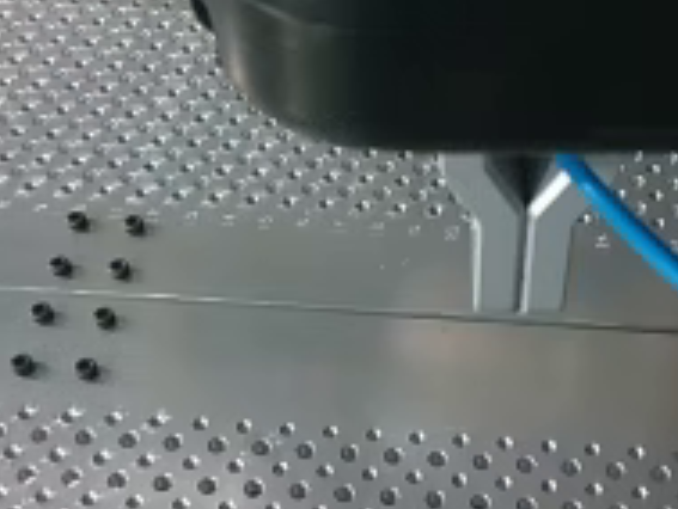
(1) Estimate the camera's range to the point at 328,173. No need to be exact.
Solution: Around 61cm
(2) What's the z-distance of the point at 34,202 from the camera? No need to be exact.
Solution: Around 60cm
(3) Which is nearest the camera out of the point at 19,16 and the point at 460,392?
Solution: The point at 460,392
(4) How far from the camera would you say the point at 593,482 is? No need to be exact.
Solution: Around 48cm
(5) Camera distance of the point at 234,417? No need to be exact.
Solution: Around 51cm
